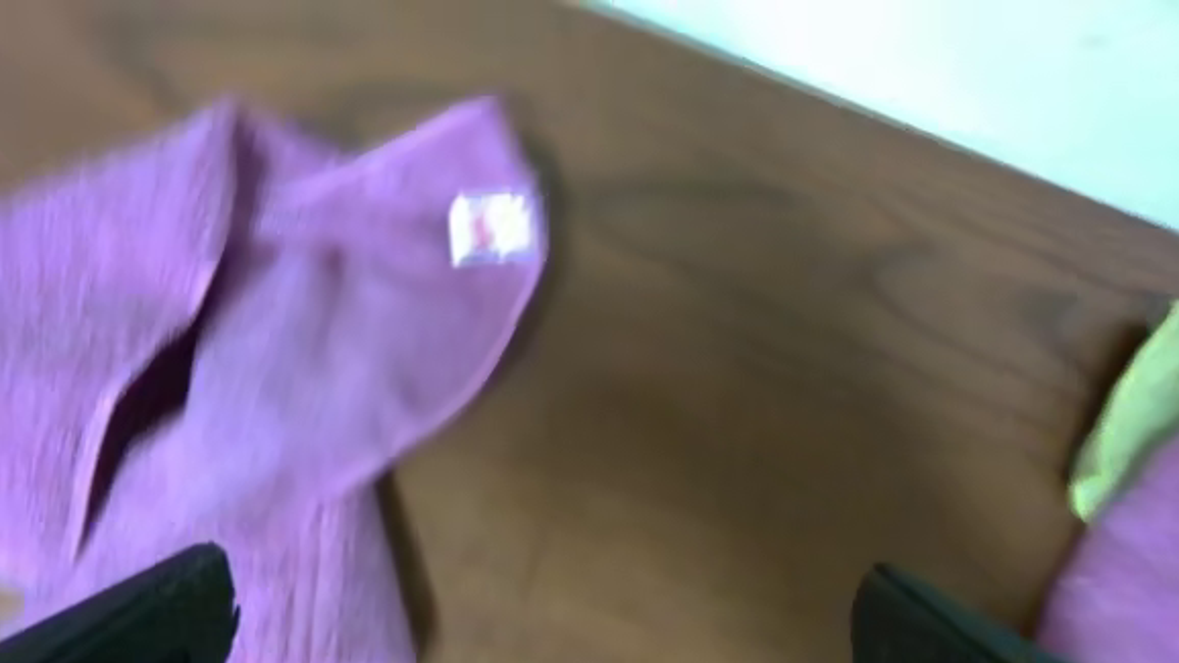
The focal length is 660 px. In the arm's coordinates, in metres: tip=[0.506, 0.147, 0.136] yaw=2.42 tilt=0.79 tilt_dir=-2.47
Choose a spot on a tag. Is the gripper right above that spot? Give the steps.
Tag: pixel (492, 225)
Going straight down, the gripper lands at: (466, 605)
Gap right in the image ≈ 0.003 m
Gap up in the image ≈ 0.145 m
Image right, in the arm's axes = (cos(yaw), sin(yaw)) = (cos(2.42), sin(2.42)) = (-0.751, 0.661)
Image up, in the arm's axes = (-sin(yaw), cos(yaw)) = (-0.661, -0.751)
Move = gap right × image right + gap up × image up = 0.003 × (-0.751, 0.661) + 0.145 × (-0.661, -0.751) = (-0.098, -0.107) m
Goal = tip + move = (0.506, 0.147) + (-0.098, -0.107) = (0.408, 0.040) m
Distance to move = √((-0.098)² + (-0.107)²) = 0.145 m
Lined up (within 0.02 m)? 0.145 ≥ 0.02, so no
